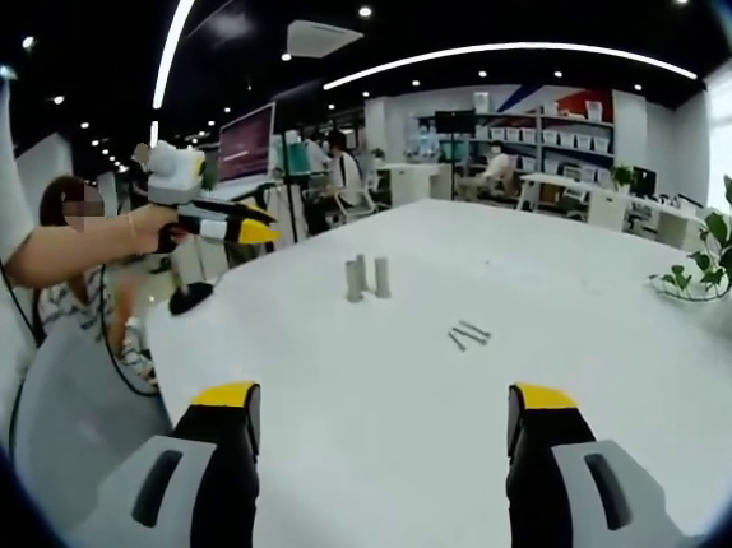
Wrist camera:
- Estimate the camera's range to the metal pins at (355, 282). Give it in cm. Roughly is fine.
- Roughly 42 centimetres.
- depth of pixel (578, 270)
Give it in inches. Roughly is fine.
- The camera is 18 inches from pixel (578, 270).
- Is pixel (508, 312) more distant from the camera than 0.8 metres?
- No
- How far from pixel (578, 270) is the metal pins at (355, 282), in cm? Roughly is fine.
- approx 47 centimetres
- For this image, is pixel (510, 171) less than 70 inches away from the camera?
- No
